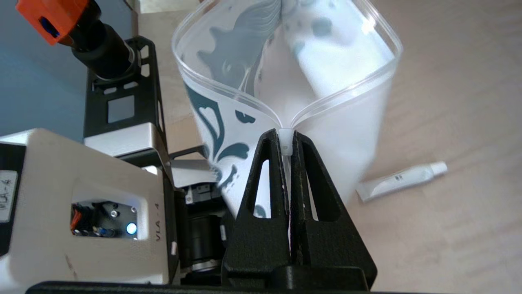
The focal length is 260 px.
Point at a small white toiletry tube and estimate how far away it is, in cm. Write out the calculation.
Pixel: (401, 180)
Endpoints: (357, 194), (446, 166)
Size in the image = sqrt((446 - 357)^2 + (194 - 166)^2) = 93 px
True size ≈ 7.6 cm
Distance = focal length * true size / size in the image = 260 * 7.6 / 93 = 21.2 cm
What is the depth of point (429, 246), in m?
0.197
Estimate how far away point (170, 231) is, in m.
0.453
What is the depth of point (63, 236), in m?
0.244
